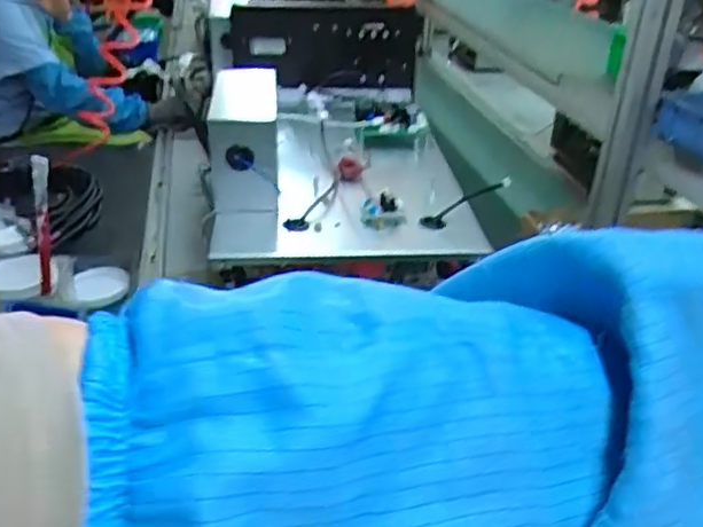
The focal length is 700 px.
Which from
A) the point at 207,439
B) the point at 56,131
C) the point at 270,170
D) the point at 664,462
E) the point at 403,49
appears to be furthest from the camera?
the point at 56,131

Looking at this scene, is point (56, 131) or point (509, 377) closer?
point (509, 377)

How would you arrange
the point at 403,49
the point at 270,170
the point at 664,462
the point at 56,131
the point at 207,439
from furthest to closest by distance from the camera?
the point at 56,131 → the point at 403,49 → the point at 270,170 → the point at 664,462 → the point at 207,439

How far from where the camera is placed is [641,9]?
2.703 feet

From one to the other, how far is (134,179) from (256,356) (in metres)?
1.627

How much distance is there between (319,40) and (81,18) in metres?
1.393

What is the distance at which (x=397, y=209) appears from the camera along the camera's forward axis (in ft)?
2.631

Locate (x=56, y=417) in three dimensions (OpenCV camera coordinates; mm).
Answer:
(-69, 36, 168)

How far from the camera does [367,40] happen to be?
119.3 cm

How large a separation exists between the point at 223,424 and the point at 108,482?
0.029 metres

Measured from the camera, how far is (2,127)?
2.060 metres

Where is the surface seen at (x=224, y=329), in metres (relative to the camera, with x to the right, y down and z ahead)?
(-0.034, 0.018, 0.188)

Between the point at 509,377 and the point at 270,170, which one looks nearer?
the point at 509,377

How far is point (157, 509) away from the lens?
170 mm

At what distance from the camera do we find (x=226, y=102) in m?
1.060

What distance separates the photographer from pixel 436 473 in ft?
0.657

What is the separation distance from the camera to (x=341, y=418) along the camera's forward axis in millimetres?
187

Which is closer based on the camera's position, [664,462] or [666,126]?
[664,462]

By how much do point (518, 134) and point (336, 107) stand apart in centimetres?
120.4

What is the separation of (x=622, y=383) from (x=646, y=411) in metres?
0.015

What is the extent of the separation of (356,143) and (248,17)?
0.337 metres

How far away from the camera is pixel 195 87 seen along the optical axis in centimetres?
207.0

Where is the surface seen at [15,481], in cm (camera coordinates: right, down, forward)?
(-7.6, 4.9, 16.2)
